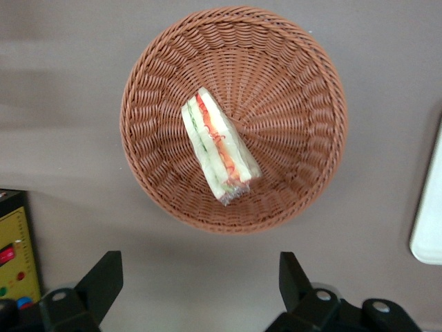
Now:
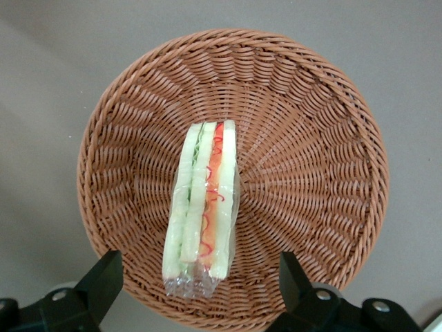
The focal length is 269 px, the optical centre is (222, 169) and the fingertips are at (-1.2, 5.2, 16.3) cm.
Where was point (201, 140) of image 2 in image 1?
[192, 113]
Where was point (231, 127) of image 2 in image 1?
[205, 92]
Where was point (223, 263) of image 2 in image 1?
[245, 169]
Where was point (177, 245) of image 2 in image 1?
[214, 178]
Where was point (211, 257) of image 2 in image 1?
[235, 171]
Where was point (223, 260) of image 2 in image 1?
[243, 168]
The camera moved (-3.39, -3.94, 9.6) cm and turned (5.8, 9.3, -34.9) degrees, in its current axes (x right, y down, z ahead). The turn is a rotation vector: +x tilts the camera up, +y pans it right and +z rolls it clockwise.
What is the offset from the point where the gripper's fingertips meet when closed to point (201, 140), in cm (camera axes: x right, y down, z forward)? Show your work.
In image 1: (192, 113)
Lens distortion: small
Without the rotation = (192, 113) rotated by (-5.8, -9.3, 34.9) degrees = (180, 119)
Shift in x = 180 - 201 = -21 px
Pixels from centre = 180 - 222 = -42 px
Depth = (focal length * move right - pixels from centre * move ahead) / shift = (269 * (-3.39) - (-42) * 9.6) / (-21) = (-911.91 - (-403.2)) / (-21) = -508.71 / (-21) = 24.2 cm
Right of the camera = (x - centre x) * depth / focal length = (201 - 222) * 24.2 / 269 = -1.9 cm
Down from the camera = (y - centre y) * depth / focal length = (140 - 169) * 24.2 / 269 = -2.6 cm
From the fingertips = (right, down, depth) - fingertips = (-1.9, -2.6, 24.2) - (-1.2, 5.2, 16.3) = (-0.7, -7.8, 7.9) cm
Between the fingers? no
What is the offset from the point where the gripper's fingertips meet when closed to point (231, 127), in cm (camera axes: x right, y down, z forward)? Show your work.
In image 1: (205, 92)
Lens distortion: small
Without the rotation = (205, 92) rotated by (-5.8, -9.3, 34.9) degrees = (203, 110)
Shift in x = 203 - 231 = -28 px
Pixels from centre = 203 - 222 = -19 px
Depth = (focal length * move right - pixels from centre * move ahead) / shift = (269 * (-3.39) - (-19) * 9.6) / (-28) = (-911.91 - (-182.4)) / (-28) = -729.51 / (-28) = 26.1 cm
Right of the camera = (x - centre x) * depth / focal length = (231 - 222) * 26.1 / 269 = 0.9 cm
Down from the camera = (y - centre y) * depth / focal length = (127 - 169) * 26.1 / 269 = -4.1 cm
From the fingertips = (right, down, depth) - fingertips = (0.9, -4.1, 26.1) - (-1.2, 5.2, 16.3) = (2.1, -9.3, 9.8) cm
Between the fingers? no
